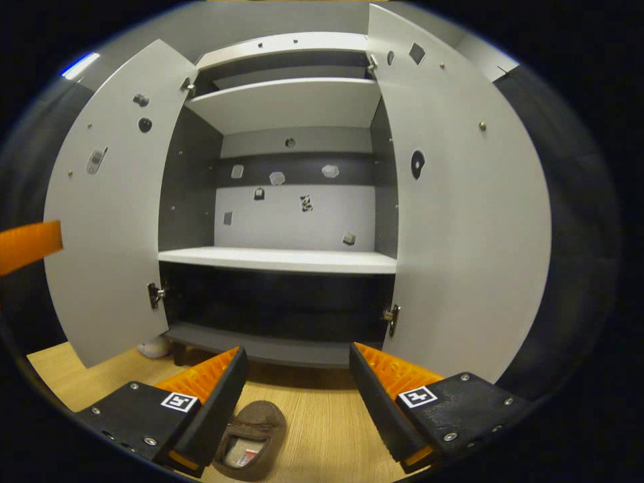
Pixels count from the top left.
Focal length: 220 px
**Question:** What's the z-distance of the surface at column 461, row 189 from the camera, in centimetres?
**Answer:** It's about 15.2 cm away.

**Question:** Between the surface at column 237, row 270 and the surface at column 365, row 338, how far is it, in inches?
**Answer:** Roughly 16.3 in in a straight line.

